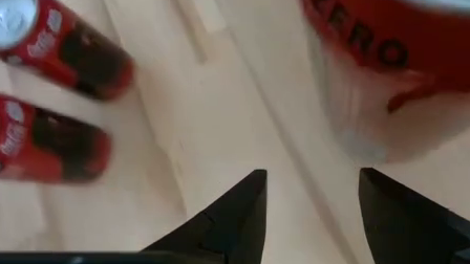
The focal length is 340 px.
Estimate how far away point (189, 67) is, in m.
0.362
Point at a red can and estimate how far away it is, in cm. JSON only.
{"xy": [18, 141], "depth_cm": 24.5}
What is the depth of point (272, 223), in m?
0.308
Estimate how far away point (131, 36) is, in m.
0.384
